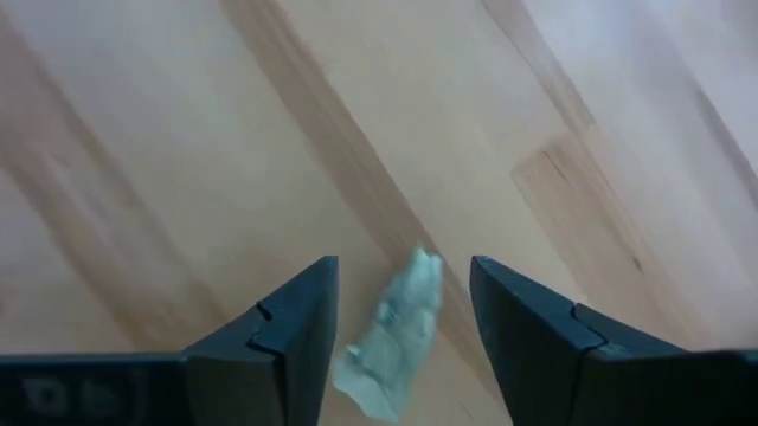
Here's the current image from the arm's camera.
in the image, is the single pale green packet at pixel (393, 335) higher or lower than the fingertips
lower
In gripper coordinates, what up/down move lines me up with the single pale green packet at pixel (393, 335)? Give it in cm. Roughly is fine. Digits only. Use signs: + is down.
3
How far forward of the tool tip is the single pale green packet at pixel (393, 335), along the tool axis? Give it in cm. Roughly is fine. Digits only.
1
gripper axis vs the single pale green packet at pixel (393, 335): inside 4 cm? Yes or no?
yes
